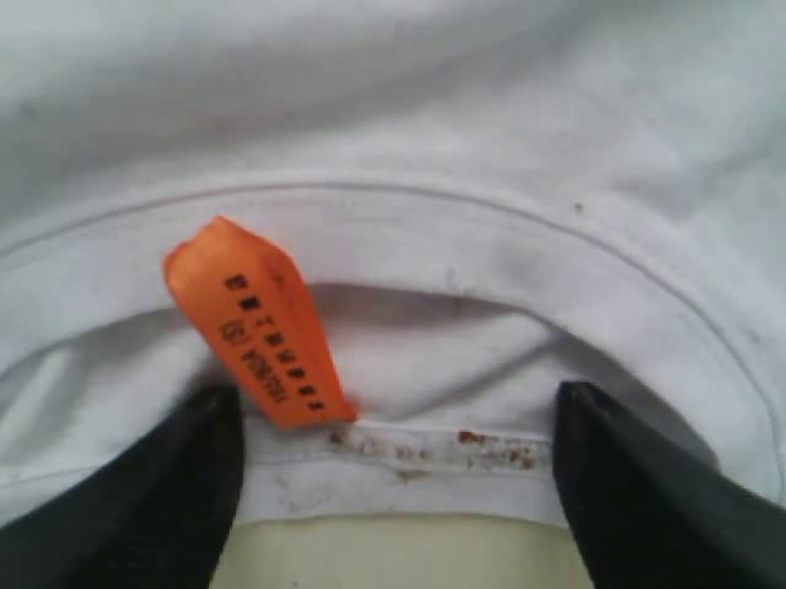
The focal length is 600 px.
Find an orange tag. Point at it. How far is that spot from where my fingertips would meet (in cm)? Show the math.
Where the fingertips would meet: pixel (399, 428), depth ≈ 12.0 cm
Orange tag: pixel (259, 327), depth ≈ 9.6 cm
Forward = object depth − fingertip depth = 9.6 − 12.0 = -2.4 cm
Right of the fingertips ≈ -2.2 cm
Down from the fingertips ≈ -2.2 cm
Total distance = √(forward² + right² + down²) = √((-2.4)² + (-2.2)² + (-2.2)²) = 3.9 cm
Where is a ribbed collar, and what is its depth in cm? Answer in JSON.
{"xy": [491, 246], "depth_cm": 10.1}
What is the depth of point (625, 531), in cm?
8.9
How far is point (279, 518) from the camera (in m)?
0.123
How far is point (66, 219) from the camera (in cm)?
9.4
